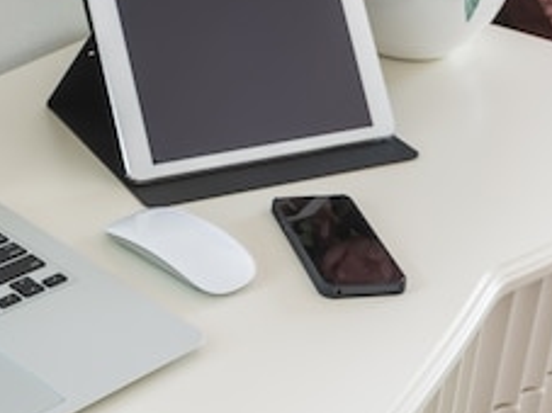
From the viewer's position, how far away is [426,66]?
1.34 m

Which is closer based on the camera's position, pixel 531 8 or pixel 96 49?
pixel 96 49

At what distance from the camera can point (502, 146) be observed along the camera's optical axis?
1198mm

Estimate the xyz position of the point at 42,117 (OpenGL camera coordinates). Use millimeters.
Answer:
(-208, 79, -1159)

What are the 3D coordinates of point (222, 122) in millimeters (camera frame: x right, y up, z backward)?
(-45, 71, -1112)

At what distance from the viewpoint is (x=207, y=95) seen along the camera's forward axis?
3.65 feet

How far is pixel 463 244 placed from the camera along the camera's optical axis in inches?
40.9

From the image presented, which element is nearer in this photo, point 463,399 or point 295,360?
point 295,360

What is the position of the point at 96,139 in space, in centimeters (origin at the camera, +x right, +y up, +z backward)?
(-15, 6, -111)

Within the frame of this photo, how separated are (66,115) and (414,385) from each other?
0.43 meters

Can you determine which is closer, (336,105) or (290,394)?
(290,394)

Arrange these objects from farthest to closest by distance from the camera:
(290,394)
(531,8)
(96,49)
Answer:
(531,8) > (96,49) > (290,394)

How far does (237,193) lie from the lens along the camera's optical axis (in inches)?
42.5

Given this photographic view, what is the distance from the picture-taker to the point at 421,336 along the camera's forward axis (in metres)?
0.93

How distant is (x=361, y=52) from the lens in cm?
119

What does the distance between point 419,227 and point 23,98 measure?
0.38m

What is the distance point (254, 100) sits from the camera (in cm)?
113

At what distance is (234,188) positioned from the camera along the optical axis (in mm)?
1082

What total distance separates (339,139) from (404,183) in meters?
0.07

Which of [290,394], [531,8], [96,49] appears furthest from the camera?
[531,8]

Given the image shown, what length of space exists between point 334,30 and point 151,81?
0.19m

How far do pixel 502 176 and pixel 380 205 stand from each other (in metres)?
0.13

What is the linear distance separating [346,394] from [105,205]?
29 centimetres
